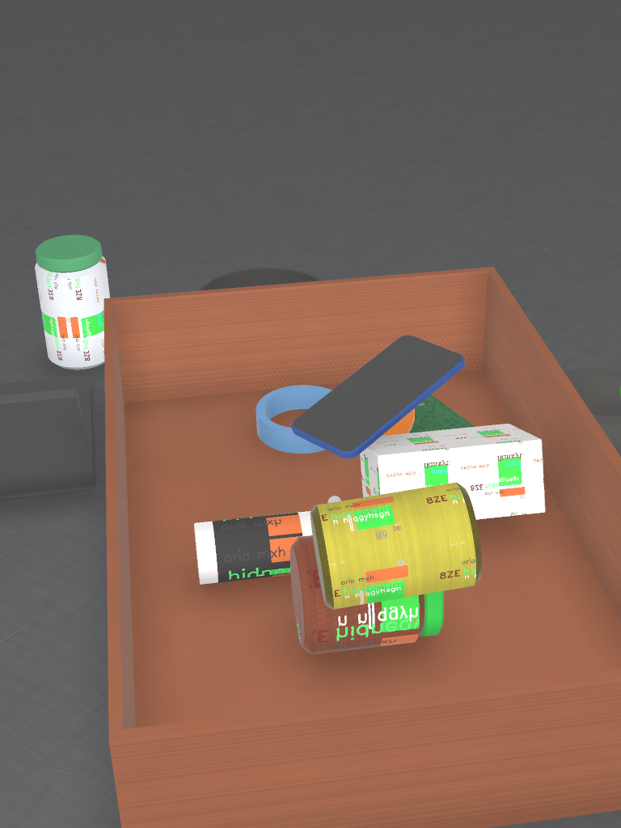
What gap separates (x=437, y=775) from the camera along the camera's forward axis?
0.774 metres

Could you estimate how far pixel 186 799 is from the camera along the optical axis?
0.752 m

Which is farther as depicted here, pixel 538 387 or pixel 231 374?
pixel 231 374

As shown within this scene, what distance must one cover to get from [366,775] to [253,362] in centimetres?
59.2

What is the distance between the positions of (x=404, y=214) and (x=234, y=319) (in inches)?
21.16

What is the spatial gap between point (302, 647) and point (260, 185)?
1010 mm

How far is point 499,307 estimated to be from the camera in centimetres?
123.6

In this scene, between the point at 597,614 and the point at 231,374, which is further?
the point at 231,374

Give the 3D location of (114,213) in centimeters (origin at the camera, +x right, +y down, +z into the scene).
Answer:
(-27.7, -28.4, 173.9)

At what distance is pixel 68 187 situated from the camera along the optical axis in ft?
6.005

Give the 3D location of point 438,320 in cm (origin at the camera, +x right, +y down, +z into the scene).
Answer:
(13.4, -9.8, 128.6)

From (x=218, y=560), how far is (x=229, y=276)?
1.761 ft

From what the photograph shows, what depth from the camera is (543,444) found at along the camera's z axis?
3.713 feet

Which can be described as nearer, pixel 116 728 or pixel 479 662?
pixel 116 728

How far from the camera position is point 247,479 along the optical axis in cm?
115.6

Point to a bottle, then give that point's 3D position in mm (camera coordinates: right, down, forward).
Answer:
[248,546], at (-50, 107, 998)

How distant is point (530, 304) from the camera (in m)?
1.465

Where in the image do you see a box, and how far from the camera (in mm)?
[464, 459], 1021 mm

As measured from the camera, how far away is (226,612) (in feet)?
3.258
